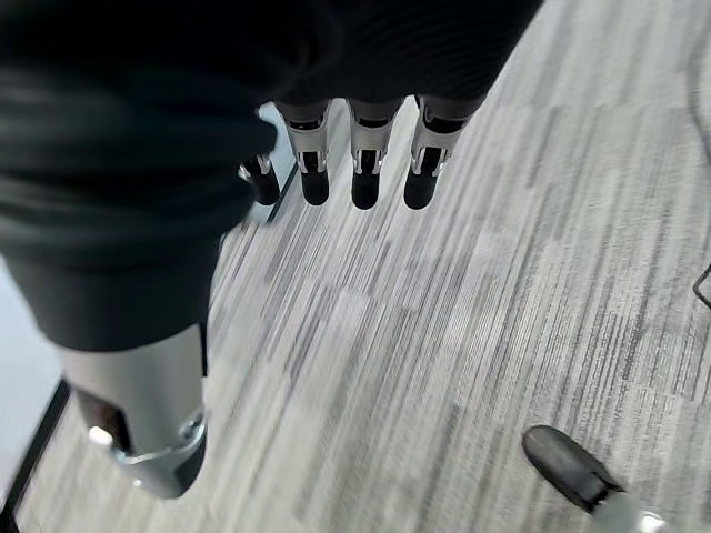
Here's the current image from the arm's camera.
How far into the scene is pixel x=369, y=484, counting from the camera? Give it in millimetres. 605
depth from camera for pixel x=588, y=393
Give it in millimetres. 500
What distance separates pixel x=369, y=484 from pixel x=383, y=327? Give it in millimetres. 272
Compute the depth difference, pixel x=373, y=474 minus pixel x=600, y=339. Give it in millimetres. 95
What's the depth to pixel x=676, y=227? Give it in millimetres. 514
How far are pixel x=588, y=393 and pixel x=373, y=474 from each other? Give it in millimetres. 355
